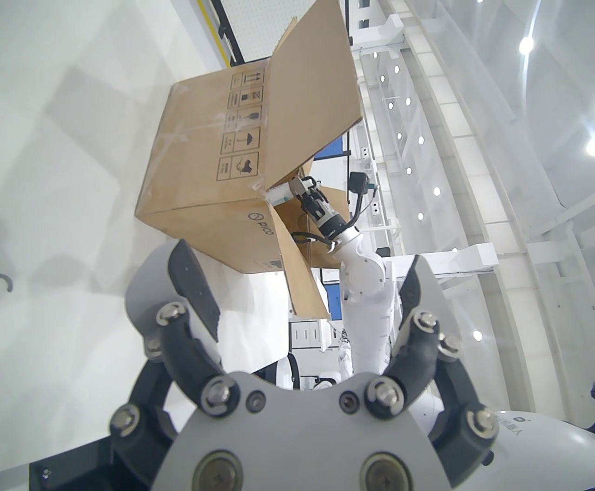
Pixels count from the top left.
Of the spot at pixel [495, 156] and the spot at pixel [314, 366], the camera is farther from the spot at pixel [495, 156].
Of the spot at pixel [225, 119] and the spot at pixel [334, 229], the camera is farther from the spot at pixel [334, 229].
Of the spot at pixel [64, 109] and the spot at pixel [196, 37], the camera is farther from the spot at pixel [196, 37].
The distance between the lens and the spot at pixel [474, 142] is 4.6 meters.
